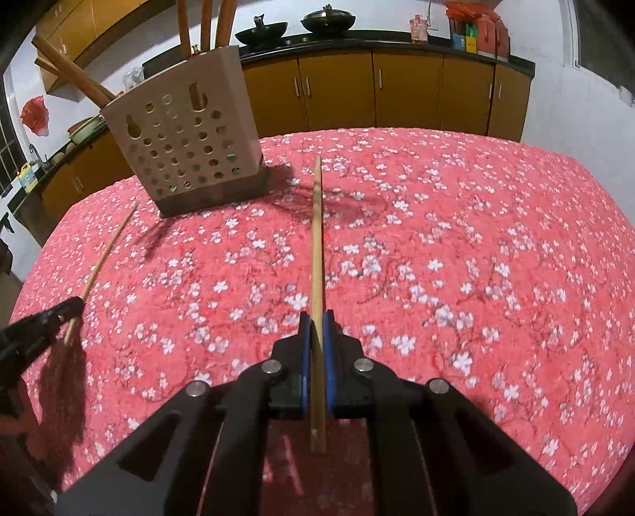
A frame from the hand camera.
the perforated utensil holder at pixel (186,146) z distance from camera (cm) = 17
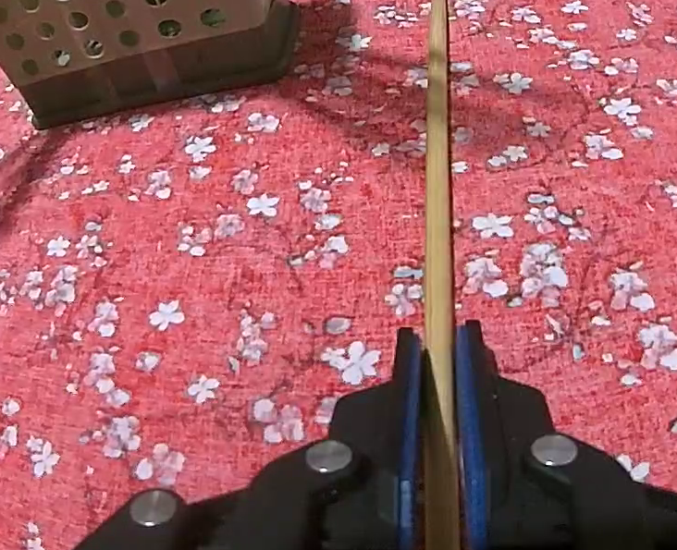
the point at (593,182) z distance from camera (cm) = 15
